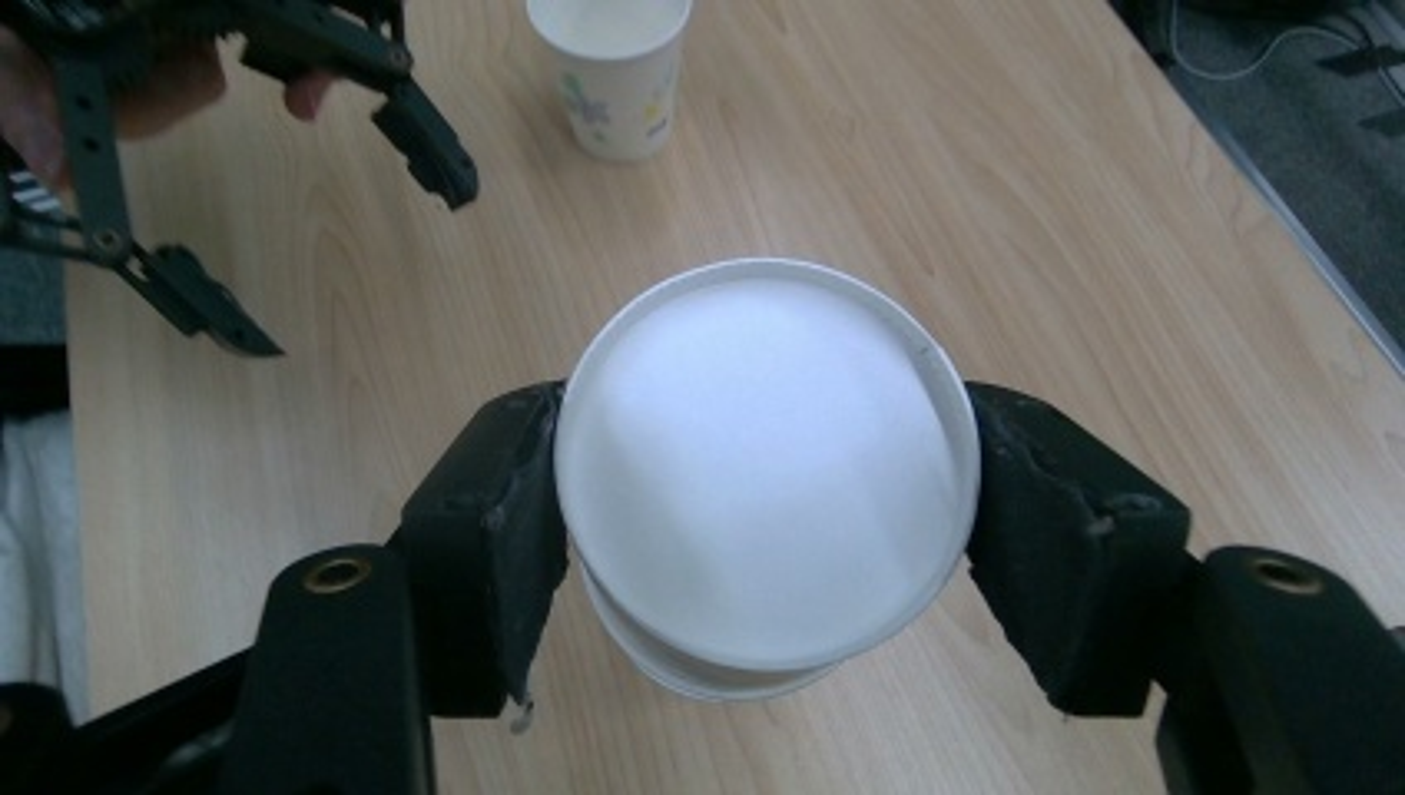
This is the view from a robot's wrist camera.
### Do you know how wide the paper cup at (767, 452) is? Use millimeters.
51 mm

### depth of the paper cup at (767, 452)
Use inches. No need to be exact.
4 in

